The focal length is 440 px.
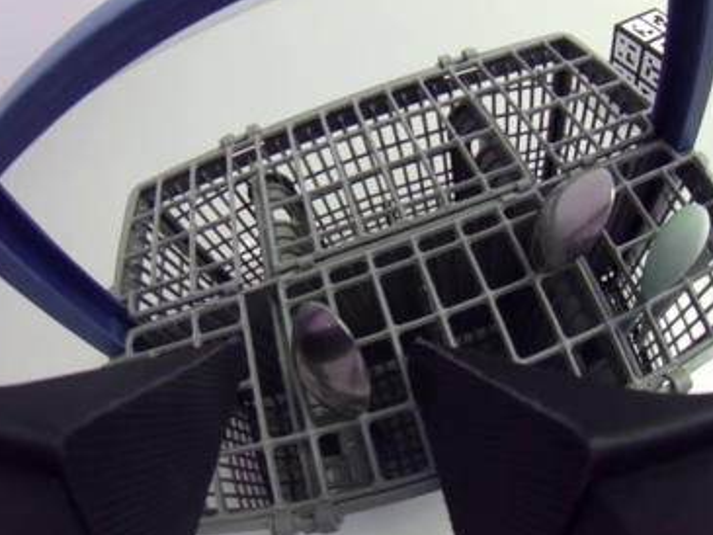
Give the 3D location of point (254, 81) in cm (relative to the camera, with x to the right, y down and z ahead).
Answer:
(-9.9, -18.4, 40.2)

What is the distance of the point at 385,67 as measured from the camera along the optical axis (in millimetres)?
364

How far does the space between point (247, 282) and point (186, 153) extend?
27.9cm

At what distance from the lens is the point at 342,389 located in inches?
4.14

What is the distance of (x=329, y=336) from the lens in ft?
0.35

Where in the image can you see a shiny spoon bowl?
(329, 354)

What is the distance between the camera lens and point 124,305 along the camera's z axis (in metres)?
0.14

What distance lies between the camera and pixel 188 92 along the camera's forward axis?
1.397 feet

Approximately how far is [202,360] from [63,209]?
416 millimetres

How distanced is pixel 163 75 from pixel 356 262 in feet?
1.52

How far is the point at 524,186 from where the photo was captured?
0.429 ft

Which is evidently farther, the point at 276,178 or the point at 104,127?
the point at 104,127

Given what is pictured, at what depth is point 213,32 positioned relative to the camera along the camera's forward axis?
1.598 ft

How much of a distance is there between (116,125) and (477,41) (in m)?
0.40

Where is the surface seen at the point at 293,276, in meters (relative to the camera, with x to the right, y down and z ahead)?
(-0.019, 0.003, 0.136)

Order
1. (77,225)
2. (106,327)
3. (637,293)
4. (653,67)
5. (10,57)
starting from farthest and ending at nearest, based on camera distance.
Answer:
(10,57) > (77,225) > (653,67) > (106,327) > (637,293)

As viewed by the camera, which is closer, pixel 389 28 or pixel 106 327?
pixel 106 327

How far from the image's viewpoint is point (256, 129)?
0.17m
